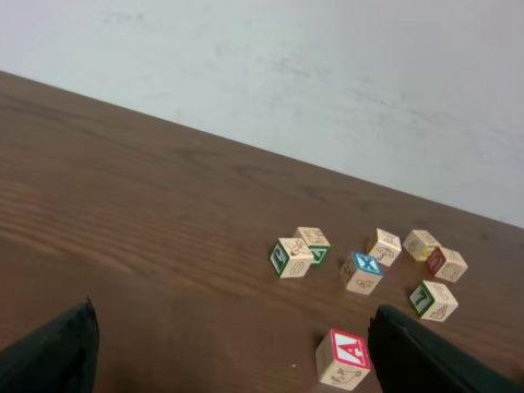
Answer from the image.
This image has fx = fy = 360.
Prompt: Which way is the block near (432, 299), left or right of the gripper jaws?
Response: Right!

Prompt: how much left or right till im lined up with the cube near (383, 247)
I need it in cm. A rough figure will do.
Response: It's 18 centimeters right.

Prompt: How far in front of the end effector tip, along its axis, is the block near (432, 299)? I need it in cm. A rough figure will do.
Response: 21 centimeters more.

Prompt: How much further along its pointing direction must the tool tip go to reach the level of the cube near (383, 247)? I need it in cm. A rough figure will do.
Response: Something like 28 centimeters.

